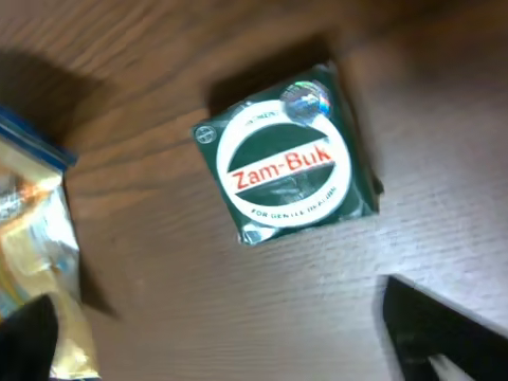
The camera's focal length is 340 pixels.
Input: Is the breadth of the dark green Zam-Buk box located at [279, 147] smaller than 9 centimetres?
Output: Yes
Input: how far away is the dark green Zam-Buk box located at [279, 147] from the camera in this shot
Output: 5.5 inches
